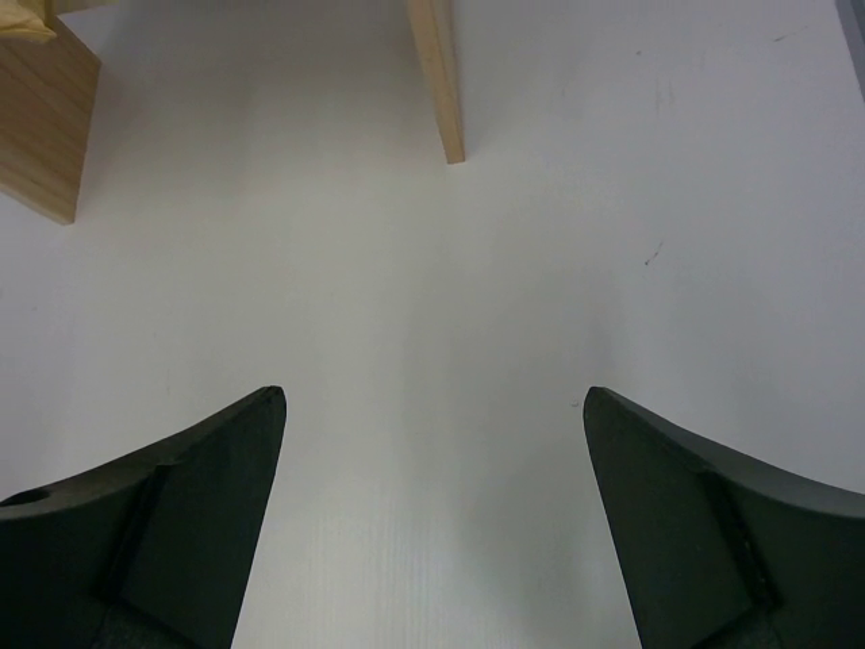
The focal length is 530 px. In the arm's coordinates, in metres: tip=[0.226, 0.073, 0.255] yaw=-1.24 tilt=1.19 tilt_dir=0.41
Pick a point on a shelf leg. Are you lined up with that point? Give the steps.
Shelf leg: pixel (438, 81)
Where the gripper would land if lowered straight down: (501, 461)
Error right in the picture ≈ -0.025 m
Error up in the picture ≈ 0.248 m
Picture right, in the arm's axes = (cos(yaw), sin(yaw)) = (cos(-1.24), sin(-1.24)) = (0.325, -0.946)
Picture up, in the arm's axes = (-sin(yaw), cos(yaw)) = (0.946, 0.325)
Move = error right * picture right + error up * picture up = -0.025 * (0.325, -0.946) + 0.248 * (0.946, 0.325) = (0.226, 0.104) m
New position = tip + move = (0.226, 0.073) + (0.226, 0.104) = (0.452, 0.177) m
Distance to move = sqrt(0.226^2 + 0.104^2) = 0.249 m
Lined up (within 0.02 m)? 0.249 >= 0.02, so no
